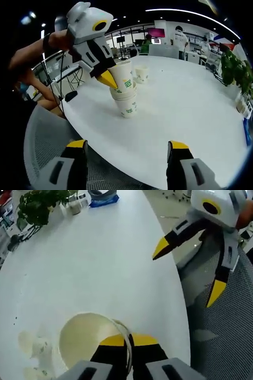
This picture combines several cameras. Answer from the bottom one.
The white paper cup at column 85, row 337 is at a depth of 134 mm.
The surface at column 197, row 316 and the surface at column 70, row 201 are 763 mm apart.
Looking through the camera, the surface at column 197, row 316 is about 226 mm away.
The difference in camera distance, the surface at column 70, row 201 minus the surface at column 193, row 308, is 187 mm.
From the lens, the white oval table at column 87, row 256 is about 337 mm away.
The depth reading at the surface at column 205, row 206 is 87 mm.
